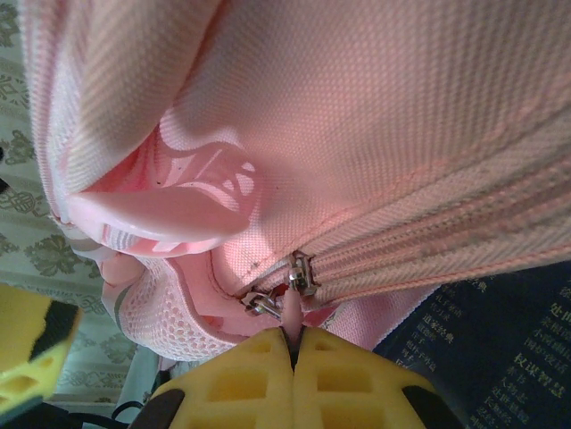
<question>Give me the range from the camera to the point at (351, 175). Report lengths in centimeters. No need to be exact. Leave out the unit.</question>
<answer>8</answer>
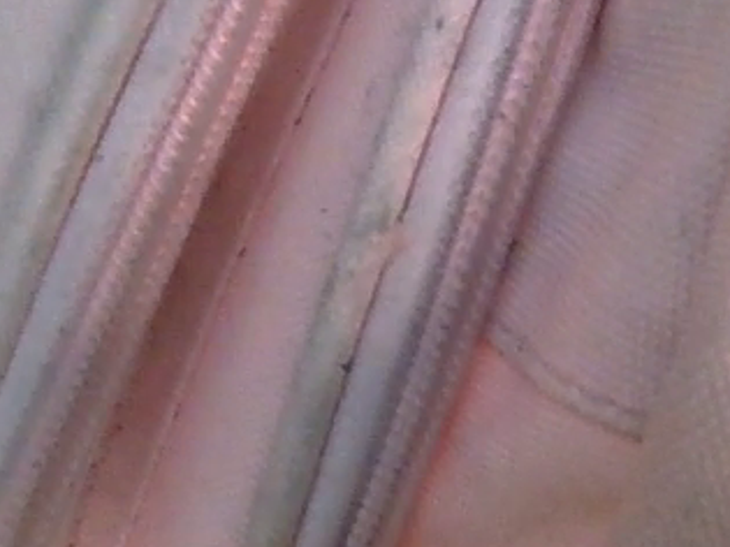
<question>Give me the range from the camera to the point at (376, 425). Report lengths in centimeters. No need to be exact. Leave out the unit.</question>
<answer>8</answer>
